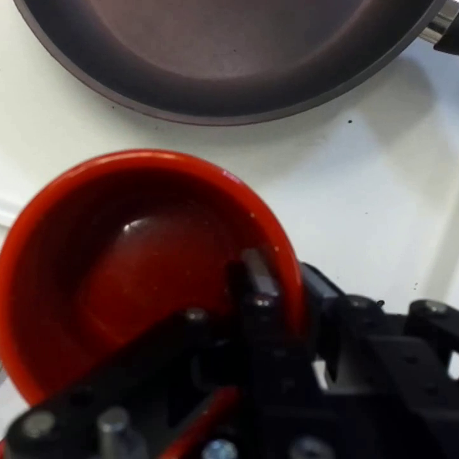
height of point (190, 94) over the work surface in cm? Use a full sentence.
Measured up from the work surface, point (190, 94) is at 2.1 cm.

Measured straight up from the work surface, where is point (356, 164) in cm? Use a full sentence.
Measured up from the work surface, point (356, 164) is at 0.0 cm.

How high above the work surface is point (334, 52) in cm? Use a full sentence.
Relative to the work surface, the height of point (334, 52) is 1.6 cm.

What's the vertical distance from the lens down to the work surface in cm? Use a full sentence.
The lens's height over the work surface is 37.1 cm.

